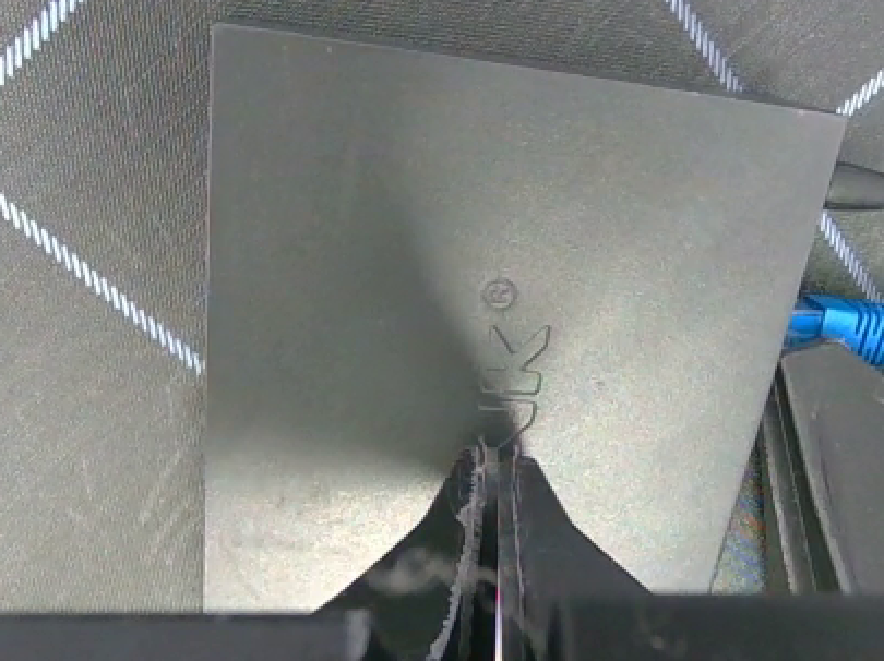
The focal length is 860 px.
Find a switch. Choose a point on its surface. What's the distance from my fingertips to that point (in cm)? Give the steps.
Where the fingertips would meet: pixel (495, 478), depth ≈ 14.9 cm
Switch: pixel (470, 260), depth ≈ 14.2 cm
Ahead = object depth - fingertip depth = 14.2 - 14.9 = -0.7 cm
Right of the fingertips ≈ -0.4 cm
Down from the fingertips ≈ -3.7 cm
Straight-line distance = √(ahead² + right² + down²) = √((-0.7)² + (-0.4)² + (-3.7)²) = 3.8 cm
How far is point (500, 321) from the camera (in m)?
0.147
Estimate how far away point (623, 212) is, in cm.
14.3
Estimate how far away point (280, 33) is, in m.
0.125
